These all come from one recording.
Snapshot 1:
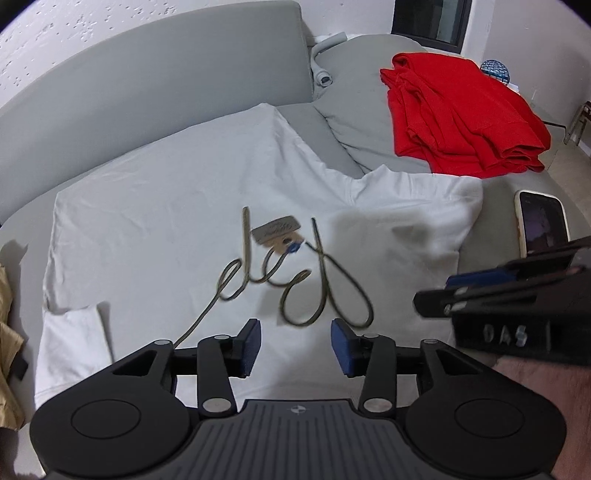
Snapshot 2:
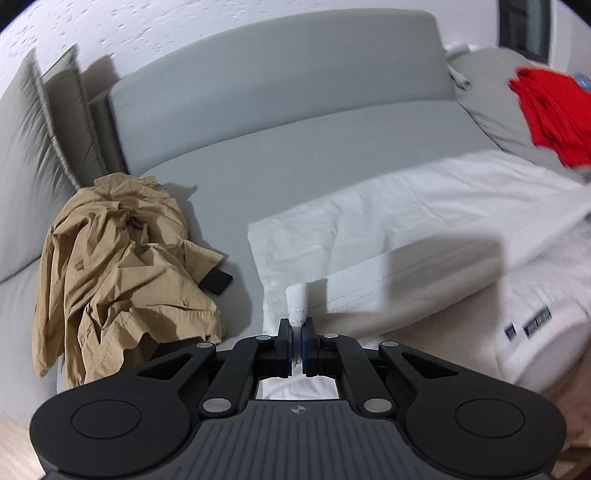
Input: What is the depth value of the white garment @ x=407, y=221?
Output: 0.283 m
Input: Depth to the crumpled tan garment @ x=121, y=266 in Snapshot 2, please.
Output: 0.214 m
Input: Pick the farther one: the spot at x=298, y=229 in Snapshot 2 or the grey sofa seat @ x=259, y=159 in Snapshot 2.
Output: the grey sofa seat @ x=259, y=159 in Snapshot 2
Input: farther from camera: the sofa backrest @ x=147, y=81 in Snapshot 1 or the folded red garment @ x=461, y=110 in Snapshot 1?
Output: the sofa backrest
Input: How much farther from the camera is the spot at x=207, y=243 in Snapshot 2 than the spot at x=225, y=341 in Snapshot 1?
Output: 0.249 m
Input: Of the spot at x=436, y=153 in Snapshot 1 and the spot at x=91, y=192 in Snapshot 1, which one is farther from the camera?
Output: the spot at x=91, y=192 in Snapshot 1
